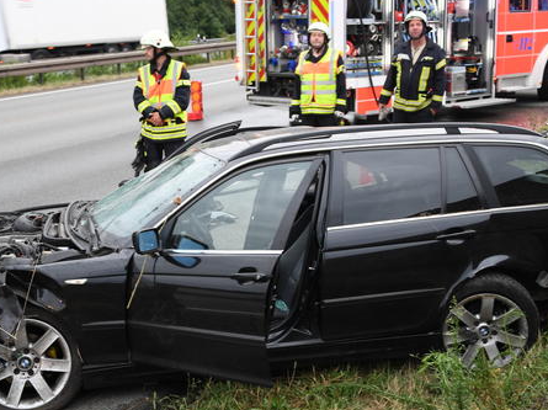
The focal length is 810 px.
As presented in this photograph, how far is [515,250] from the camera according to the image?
15.2 ft

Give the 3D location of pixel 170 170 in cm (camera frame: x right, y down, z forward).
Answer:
(-64, -21, 502)

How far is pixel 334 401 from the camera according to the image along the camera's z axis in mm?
4270

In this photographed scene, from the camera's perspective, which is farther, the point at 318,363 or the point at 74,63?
the point at 74,63

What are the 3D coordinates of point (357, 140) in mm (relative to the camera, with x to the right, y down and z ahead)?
(479, -366, 4640)

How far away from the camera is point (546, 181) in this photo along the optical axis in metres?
4.85

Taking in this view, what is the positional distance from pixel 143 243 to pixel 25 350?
0.84 m

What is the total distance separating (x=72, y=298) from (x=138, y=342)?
0.42m

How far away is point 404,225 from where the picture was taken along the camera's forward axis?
4.49 meters

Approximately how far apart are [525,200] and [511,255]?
0.35 meters

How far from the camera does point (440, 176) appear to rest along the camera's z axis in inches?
183

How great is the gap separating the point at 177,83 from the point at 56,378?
12.9 feet

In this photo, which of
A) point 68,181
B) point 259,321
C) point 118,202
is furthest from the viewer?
point 68,181

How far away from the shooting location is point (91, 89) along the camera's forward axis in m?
20.8

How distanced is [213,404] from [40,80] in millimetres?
19149

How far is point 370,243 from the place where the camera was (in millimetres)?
4403

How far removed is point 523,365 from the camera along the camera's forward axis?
4502 mm

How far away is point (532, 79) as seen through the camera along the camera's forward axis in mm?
14471

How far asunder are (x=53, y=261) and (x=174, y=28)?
198ft

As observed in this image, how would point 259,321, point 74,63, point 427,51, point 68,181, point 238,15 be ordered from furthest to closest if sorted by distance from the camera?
point 74,63, point 238,15, point 68,181, point 427,51, point 259,321

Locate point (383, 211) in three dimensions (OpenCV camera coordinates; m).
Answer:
(0.61, 0.03, 4.50)

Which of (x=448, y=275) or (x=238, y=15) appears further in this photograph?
(x=238, y=15)

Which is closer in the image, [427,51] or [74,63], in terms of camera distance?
[427,51]
